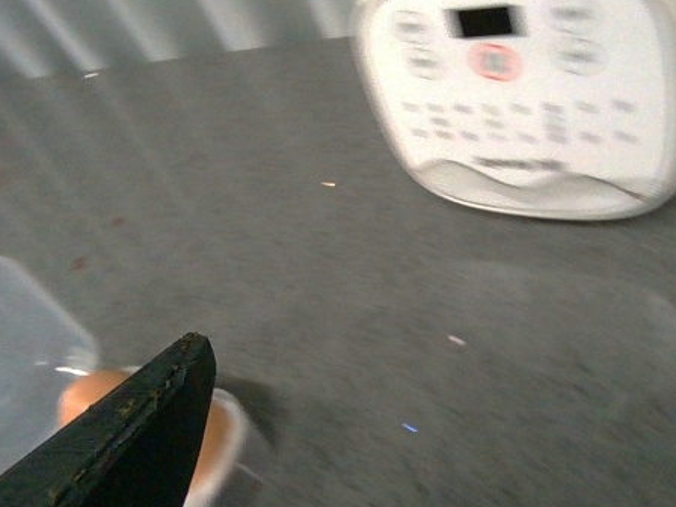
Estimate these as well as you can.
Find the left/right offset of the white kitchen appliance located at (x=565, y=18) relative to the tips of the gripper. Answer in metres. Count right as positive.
0.058

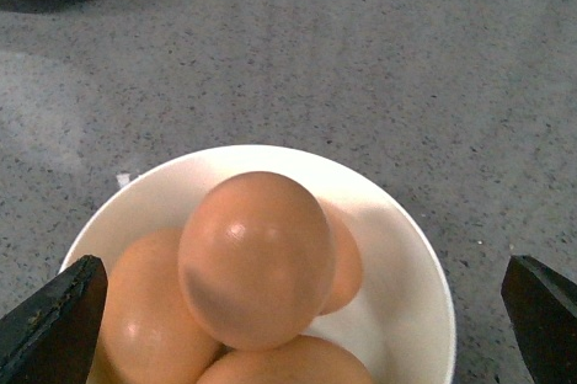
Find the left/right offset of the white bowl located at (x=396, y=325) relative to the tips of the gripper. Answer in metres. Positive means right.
0.038

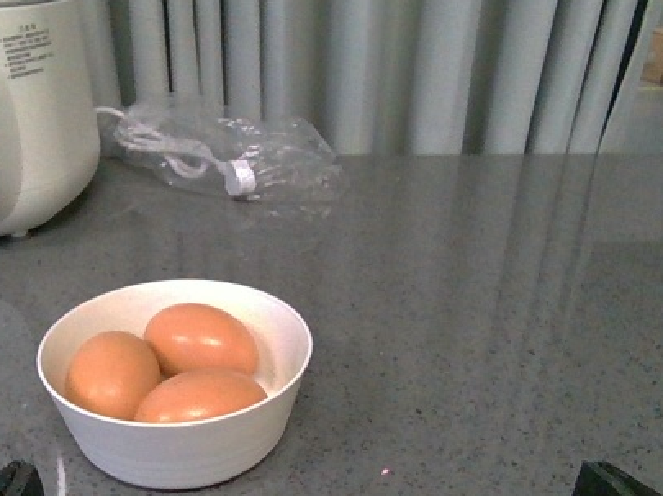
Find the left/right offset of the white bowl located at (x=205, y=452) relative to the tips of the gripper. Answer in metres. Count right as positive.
-0.022

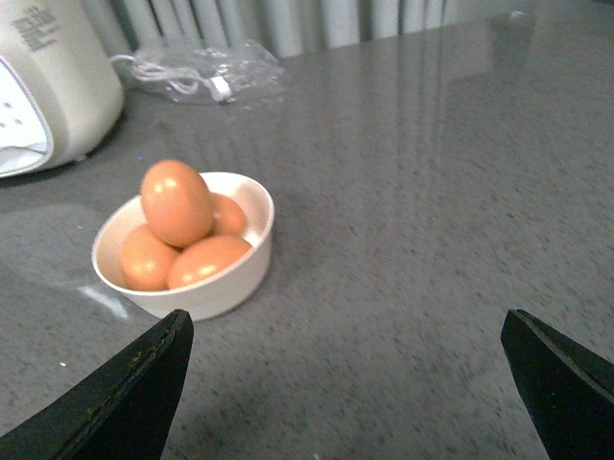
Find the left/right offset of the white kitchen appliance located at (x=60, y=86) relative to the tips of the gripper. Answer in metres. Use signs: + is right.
-0.255

